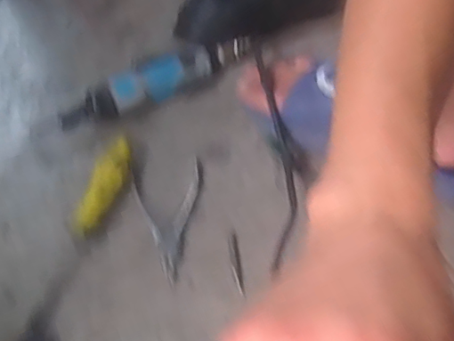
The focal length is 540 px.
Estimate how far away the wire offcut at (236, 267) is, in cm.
50.4
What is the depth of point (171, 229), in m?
0.528
